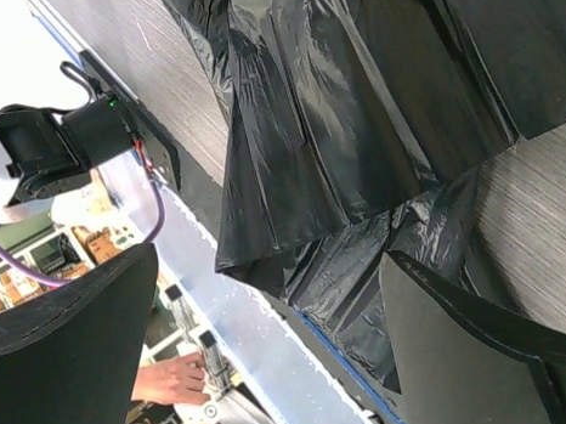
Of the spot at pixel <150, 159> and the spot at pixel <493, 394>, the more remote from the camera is the spot at pixel <150, 159>.
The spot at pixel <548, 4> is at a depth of 0.115 m.
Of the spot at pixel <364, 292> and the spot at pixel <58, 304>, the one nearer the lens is the spot at pixel <58, 304>.
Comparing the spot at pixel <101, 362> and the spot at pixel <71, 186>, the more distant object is the spot at pixel <71, 186>.
